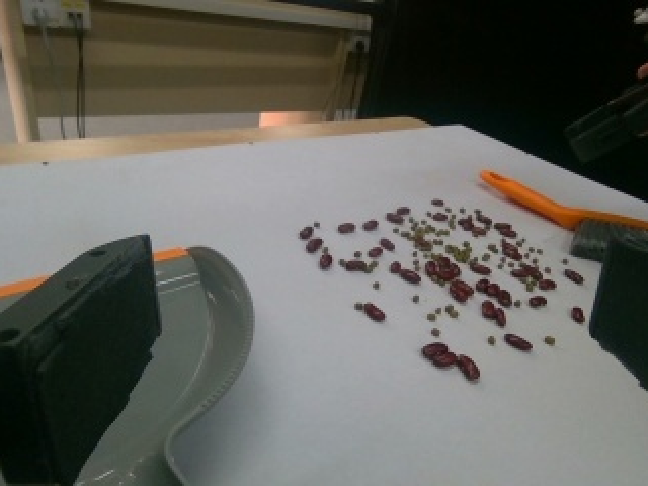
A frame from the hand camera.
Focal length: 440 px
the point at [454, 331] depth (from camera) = 27.0 cm
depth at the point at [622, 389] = 24.9 cm
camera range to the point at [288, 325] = 25.1 cm
